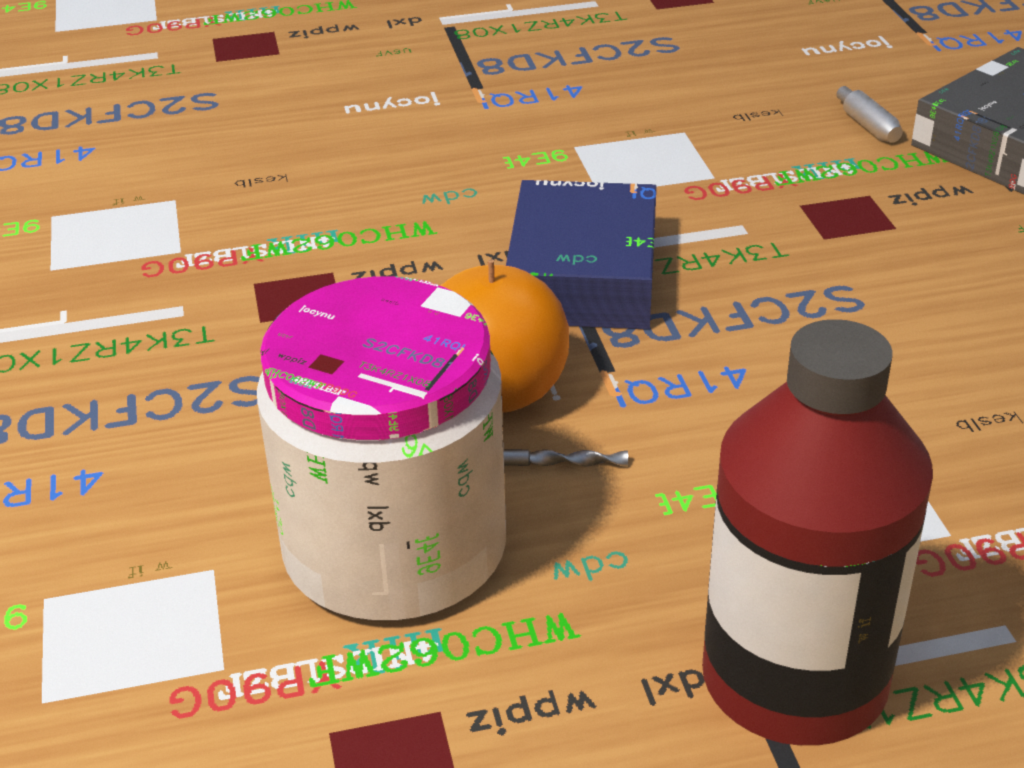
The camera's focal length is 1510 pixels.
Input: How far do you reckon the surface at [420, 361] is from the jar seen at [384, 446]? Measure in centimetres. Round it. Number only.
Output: 3
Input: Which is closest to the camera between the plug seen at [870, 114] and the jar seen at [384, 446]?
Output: jar
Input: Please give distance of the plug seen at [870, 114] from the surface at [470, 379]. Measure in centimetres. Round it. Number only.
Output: 41
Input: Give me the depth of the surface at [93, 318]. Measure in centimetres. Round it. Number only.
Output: 72
